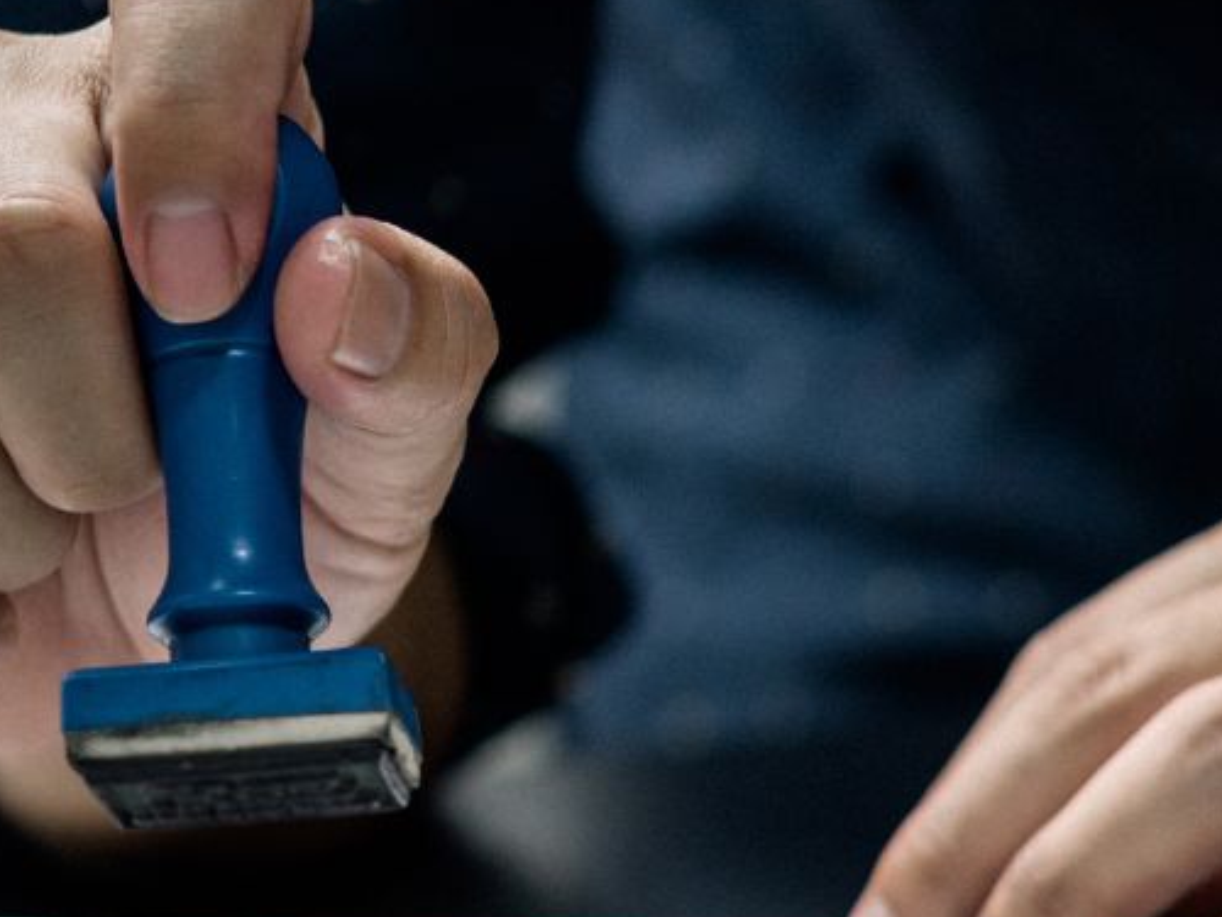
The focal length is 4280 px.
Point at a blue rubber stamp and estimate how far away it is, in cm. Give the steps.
Pixel: (238, 590)
Edge pixels: (238, 822), (282, 125)
Size in pixels = √((282 - 238)² + (822 - 125)²) = 698 px
True size ≈ 9.8 cm
Depth = focal length × true size / size in pixels = 4280 × 9.8 / 698 = 60.1 cm
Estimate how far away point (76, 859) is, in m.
0.860
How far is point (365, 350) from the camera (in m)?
0.619
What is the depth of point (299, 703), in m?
0.591
